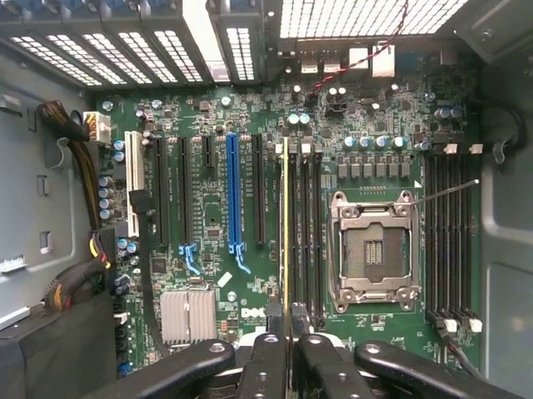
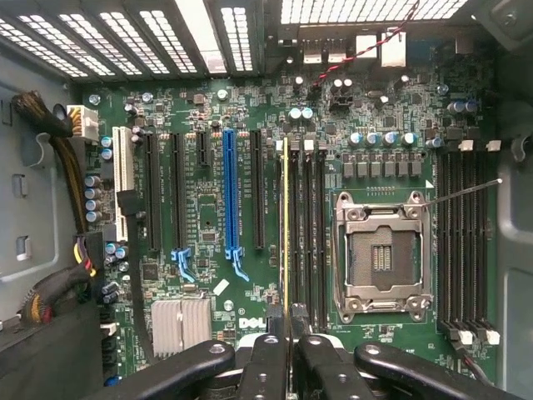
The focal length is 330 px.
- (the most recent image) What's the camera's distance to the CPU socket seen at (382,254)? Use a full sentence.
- The z-distance from the camera to the CPU socket seen at (382,254) is 25.6 cm.
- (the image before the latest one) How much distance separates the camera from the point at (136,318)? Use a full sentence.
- The camera sees the point at (136,318) at a depth of 28.3 cm.
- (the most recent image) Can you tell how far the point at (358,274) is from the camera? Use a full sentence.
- The point at (358,274) is at a depth of 25.5 cm.
